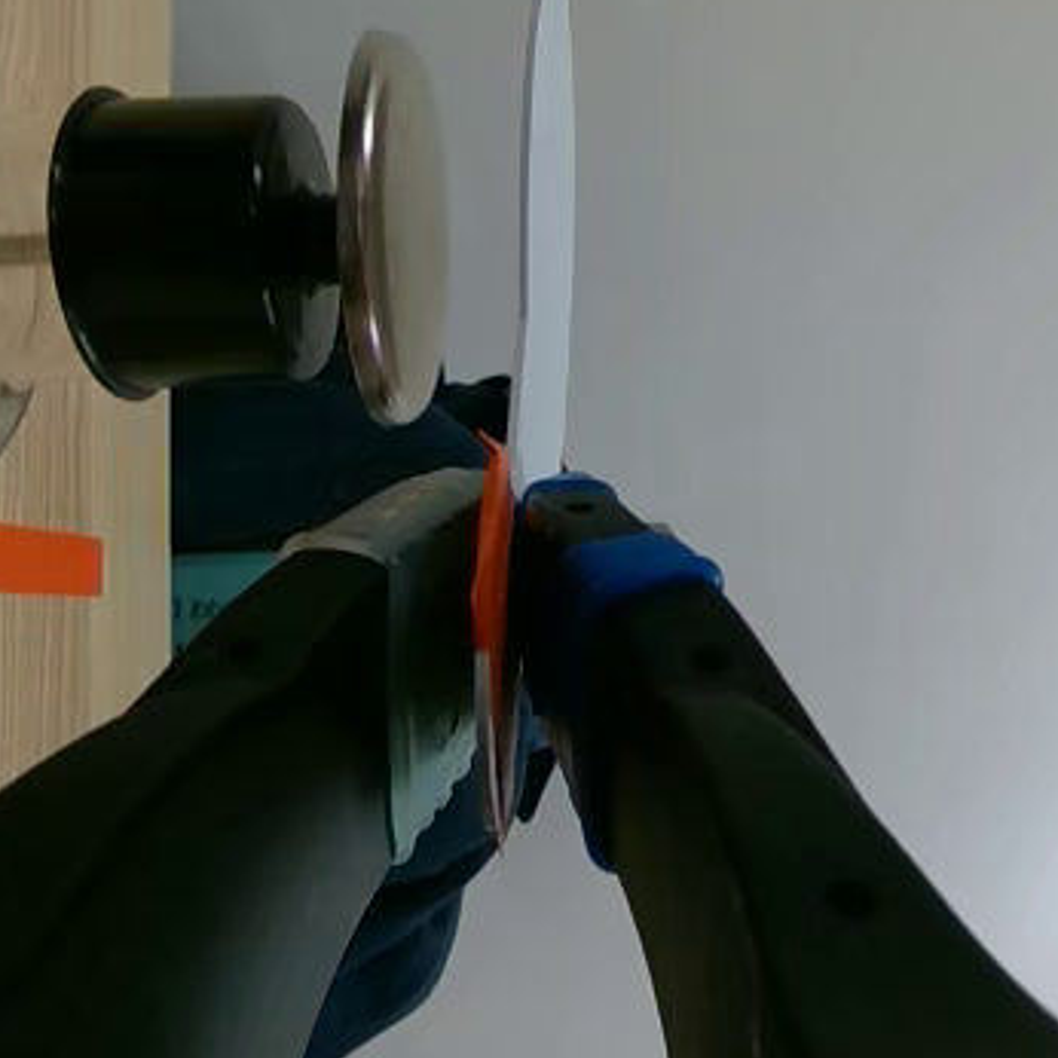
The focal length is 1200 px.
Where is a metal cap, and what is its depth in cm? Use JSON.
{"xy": [392, 218], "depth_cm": 14.2}
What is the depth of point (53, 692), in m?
0.368
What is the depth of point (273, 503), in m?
0.524
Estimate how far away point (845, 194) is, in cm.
95.4
